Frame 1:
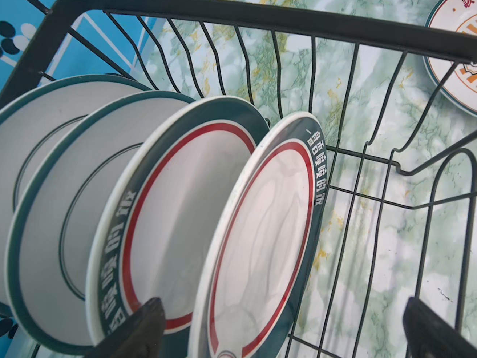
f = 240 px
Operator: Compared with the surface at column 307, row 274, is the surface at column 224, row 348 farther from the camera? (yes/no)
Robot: No
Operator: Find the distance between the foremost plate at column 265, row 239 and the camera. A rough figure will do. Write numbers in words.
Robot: One hundred sixty-six millimetres
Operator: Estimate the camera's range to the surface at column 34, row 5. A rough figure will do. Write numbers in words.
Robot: Three hundred eight millimetres
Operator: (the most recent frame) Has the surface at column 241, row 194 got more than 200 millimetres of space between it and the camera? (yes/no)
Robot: No
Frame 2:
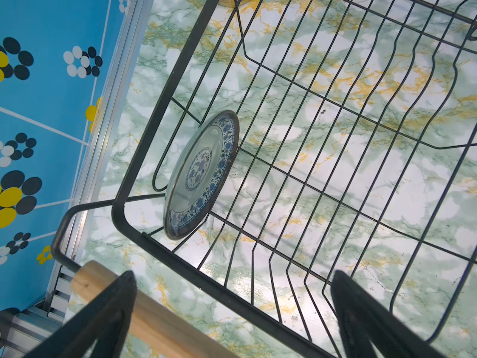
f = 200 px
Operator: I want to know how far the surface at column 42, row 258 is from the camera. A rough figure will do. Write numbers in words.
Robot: Three hundred sixty-five millimetres
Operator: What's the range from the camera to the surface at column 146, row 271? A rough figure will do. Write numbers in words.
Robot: Three hundred thirty-two millimetres
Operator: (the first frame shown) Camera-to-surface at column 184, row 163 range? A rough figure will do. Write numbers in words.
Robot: One hundred fifty-eight millimetres
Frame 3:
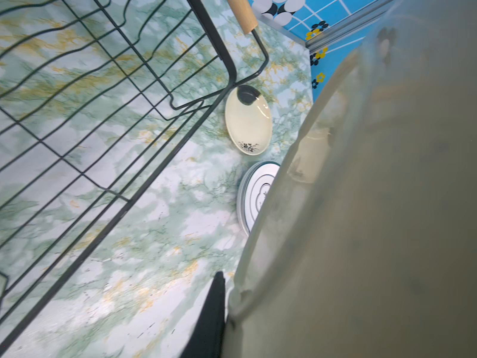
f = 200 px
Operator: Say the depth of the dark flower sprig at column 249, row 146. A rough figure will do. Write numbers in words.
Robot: Four hundred sixty-eight millimetres
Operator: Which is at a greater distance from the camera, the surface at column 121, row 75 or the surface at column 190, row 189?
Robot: The surface at column 190, row 189
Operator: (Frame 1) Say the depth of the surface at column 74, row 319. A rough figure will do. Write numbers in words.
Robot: One hundred seventy-two millimetres
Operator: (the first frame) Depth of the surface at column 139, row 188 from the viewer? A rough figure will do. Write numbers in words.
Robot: One hundred thirty-one millimetres
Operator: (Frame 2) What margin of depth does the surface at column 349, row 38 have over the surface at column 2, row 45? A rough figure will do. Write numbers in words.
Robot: Seventy-five millimetres
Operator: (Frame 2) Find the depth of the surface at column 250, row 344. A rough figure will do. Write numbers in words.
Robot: Three hundred twenty-one millimetres
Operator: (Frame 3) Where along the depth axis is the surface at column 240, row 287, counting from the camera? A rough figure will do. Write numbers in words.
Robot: Seventy-nine millimetres
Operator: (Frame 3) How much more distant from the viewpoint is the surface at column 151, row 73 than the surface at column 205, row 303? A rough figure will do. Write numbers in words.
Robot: Two hundred forty-five millimetres
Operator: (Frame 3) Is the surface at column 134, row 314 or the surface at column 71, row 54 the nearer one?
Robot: The surface at column 71, row 54
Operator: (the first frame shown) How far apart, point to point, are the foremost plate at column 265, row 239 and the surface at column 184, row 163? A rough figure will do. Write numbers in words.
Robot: Seventy millimetres
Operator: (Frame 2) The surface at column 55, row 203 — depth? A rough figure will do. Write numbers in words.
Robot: Three hundred fifty-seven millimetres
